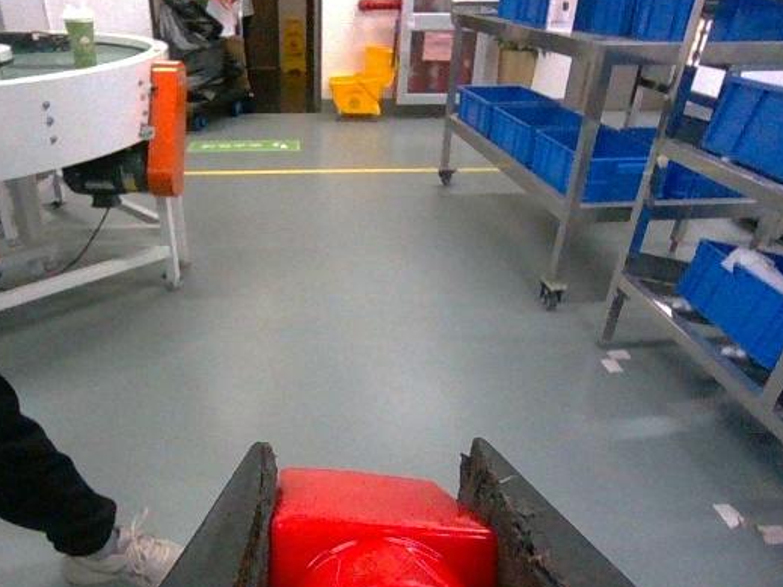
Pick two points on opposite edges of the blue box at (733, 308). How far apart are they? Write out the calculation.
Real span ≈ 16.1 cm
Edges: (717, 327), (758, 279)
Span in pixels = √((758 − 717)² + (327 − 279)²) = 63 px
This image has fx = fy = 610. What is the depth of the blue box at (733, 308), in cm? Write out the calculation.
Distance = focal length × real span ÷ span in pixels = 610 × 16.1 ÷ 63 = 155.9 cm
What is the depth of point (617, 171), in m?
2.022
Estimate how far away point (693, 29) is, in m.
1.530
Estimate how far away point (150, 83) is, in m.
1.959
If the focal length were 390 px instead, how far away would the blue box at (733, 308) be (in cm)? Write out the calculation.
Distance = focal length × real span ÷ span in pixels = 390 × 16.1 ÷ 63 = 99.7 cm
